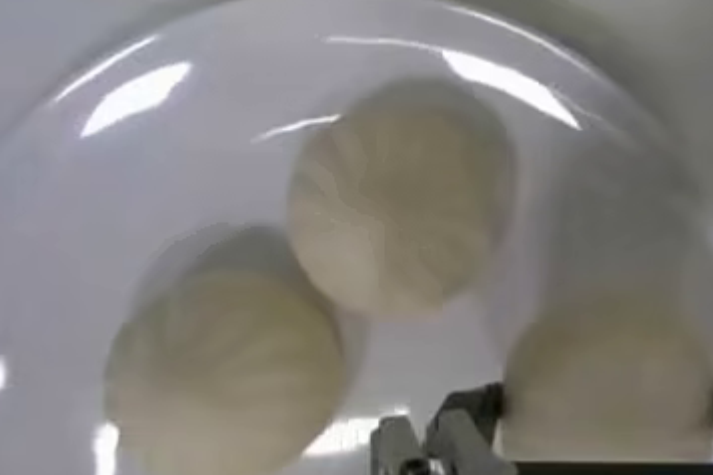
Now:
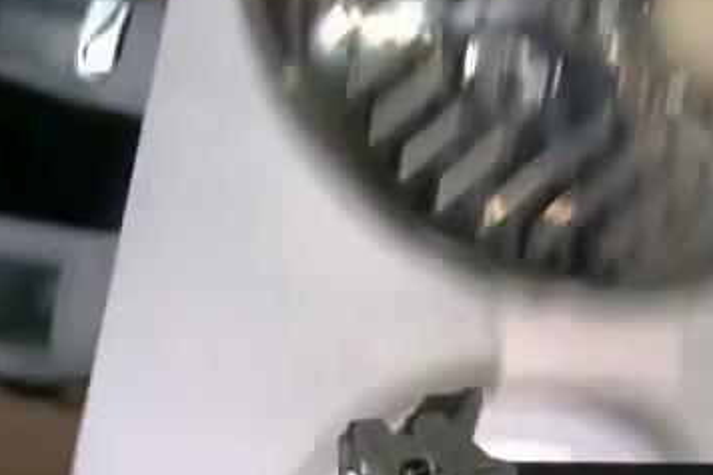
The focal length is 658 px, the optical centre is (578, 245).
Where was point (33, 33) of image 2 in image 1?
out of view
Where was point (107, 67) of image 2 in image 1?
out of view
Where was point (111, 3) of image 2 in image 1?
out of view
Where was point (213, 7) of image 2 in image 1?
out of view
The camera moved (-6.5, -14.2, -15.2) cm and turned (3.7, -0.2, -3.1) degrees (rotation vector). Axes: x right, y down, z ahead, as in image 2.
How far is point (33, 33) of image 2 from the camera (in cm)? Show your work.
Match in image 1: out of view, so can't triangulate
Estimated depth ≈ 89.6 cm
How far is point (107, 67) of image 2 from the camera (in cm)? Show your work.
Match in image 1: out of view, so can't triangulate
Estimated depth ≈ 89.3 cm
